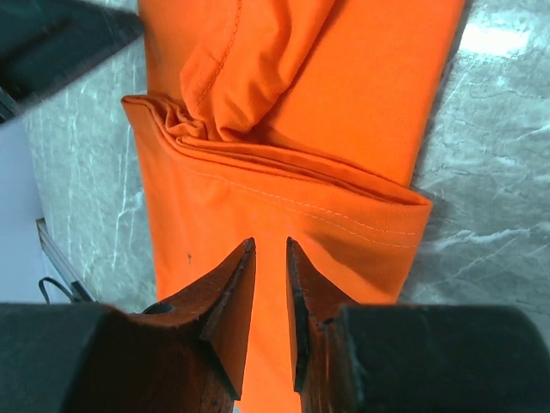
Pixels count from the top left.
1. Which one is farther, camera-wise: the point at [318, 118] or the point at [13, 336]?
point at [318, 118]
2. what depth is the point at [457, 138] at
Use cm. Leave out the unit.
11.9
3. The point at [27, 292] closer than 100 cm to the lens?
Yes
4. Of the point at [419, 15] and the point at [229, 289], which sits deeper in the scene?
point at [419, 15]
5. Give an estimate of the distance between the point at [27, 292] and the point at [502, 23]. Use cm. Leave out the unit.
92.6
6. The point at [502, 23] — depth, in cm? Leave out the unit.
10.2
